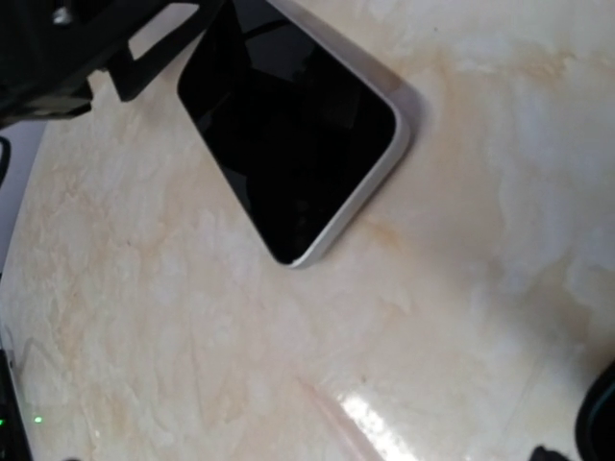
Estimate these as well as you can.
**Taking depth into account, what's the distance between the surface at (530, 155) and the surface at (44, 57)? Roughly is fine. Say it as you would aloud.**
fifteen centimetres

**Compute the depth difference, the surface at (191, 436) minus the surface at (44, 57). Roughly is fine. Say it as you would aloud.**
nine centimetres

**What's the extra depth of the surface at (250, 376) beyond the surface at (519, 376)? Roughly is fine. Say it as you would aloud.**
eight centimetres

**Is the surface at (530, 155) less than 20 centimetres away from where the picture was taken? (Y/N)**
Y

